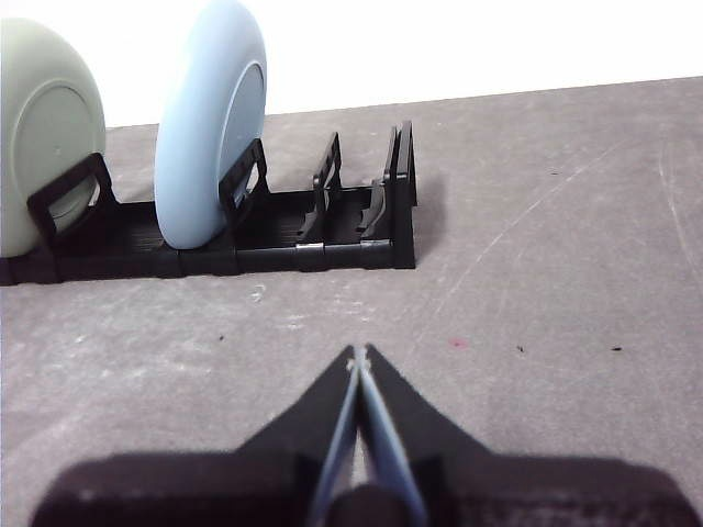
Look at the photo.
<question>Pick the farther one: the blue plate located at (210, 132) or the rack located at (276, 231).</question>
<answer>the rack</answer>
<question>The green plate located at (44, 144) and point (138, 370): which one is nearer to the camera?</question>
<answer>point (138, 370)</answer>
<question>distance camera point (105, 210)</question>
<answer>48.7 cm</answer>
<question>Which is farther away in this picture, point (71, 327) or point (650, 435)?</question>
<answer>point (71, 327)</answer>
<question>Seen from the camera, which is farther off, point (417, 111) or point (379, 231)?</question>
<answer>point (417, 111)</answer>
